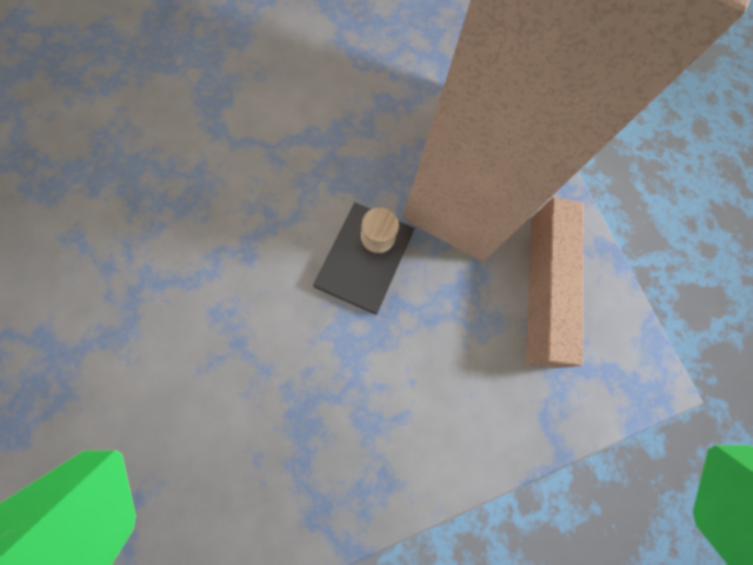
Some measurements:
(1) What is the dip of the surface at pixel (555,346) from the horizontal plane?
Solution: 2°
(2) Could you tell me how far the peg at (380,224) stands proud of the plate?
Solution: 0.022 m
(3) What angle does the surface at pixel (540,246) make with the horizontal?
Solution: 90°
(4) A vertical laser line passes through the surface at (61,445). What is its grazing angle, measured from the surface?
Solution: 90°
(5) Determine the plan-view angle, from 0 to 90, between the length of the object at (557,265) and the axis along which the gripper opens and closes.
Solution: 82°
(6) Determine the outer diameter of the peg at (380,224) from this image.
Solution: 0.024 m
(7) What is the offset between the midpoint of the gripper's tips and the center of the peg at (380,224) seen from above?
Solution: 0.121 m
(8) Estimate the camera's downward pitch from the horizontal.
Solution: 75°
